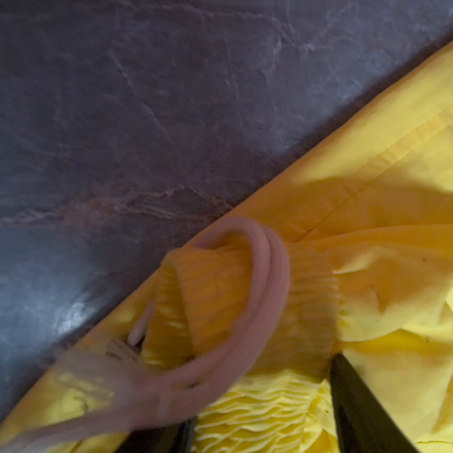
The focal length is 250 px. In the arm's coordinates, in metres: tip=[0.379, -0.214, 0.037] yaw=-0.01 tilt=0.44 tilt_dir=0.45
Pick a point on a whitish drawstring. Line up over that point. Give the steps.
Whitish drawstring: at (160, 398)
Spot straight below the gripper: (262, 371)
Gap right in the image ~ -0.034 m
Gap up in the image ~ 0.016 m, after correcting for the viewing angle (in raw pixels, the point is below the landing spot)
Image right, in the arm's axes = (cos(yaw), sin(yaw)) = (cos(-0.01), sin(-0.01)) = (1.000, -0.010)
Image up, in the arm's axes = (-sin(yaw), cos(yaw)) = (0.010, 1.000)
Move = gap right * image right + gap up * image up = -0.034 * (1.000, -0.010) + 0.016 * (0.010, 1.000) = (-0.034, 0.016) m
New position = tip + move = (0.379, -0.214) + (-0.034, 0.016) = (0.345, -0.198) m
Distance to move = sqrt((-0.034)**2 + 0.016**2) = 0.038 m
Already lined up (within 0.02 m)? 0.038 >= 0.02, so no
